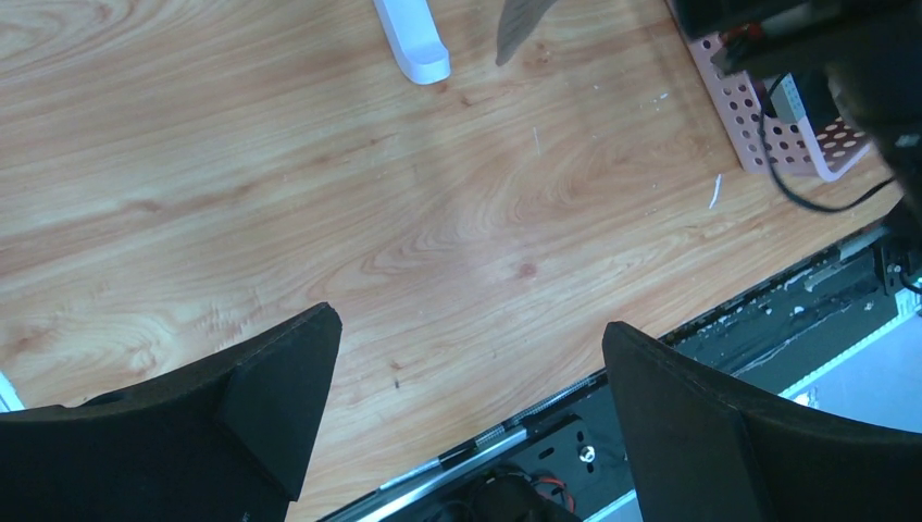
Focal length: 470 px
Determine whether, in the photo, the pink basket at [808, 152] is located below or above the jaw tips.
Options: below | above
above
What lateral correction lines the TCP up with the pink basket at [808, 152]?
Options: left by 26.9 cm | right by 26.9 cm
right by 26.9 cm
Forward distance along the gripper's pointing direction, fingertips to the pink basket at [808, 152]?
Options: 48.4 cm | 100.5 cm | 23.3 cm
23.3 cm
